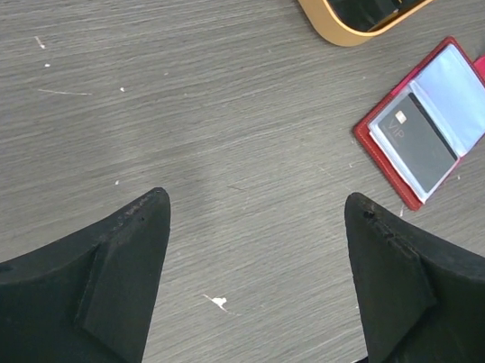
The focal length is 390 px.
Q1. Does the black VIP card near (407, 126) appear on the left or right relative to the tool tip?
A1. Right.

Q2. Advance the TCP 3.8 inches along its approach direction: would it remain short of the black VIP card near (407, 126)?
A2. Yes.

